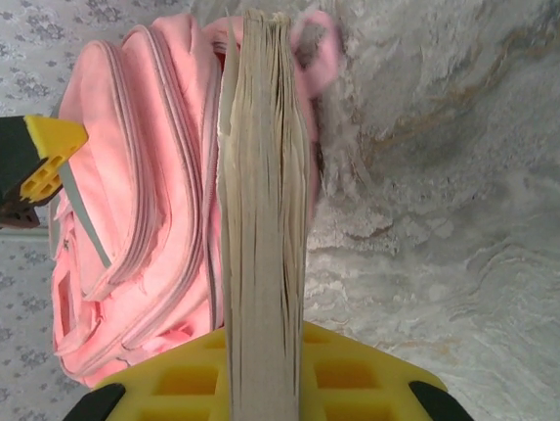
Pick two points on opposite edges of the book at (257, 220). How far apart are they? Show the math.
Physical size ≈ 1.4 cm
Opposite edges: (222, 219), (307, 222)
Apparent size = √((307 - 222)² + (222 - 219)²) = 85 px
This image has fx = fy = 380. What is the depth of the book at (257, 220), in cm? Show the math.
Depth = focal length · physical size / apparent size = 380 · 1.4 / 85 = 6.3 cm
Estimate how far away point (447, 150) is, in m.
0.23
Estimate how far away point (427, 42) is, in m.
0.24
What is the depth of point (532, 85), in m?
0.20
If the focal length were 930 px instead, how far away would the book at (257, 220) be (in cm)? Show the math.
Depth = focal length · physical size / apparent size = 930 · 1.4 / 85 = 15.3 cm
